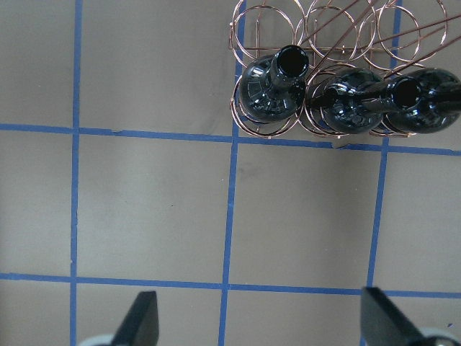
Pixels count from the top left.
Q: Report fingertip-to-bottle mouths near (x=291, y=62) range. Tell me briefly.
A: Looks like 7 inches.
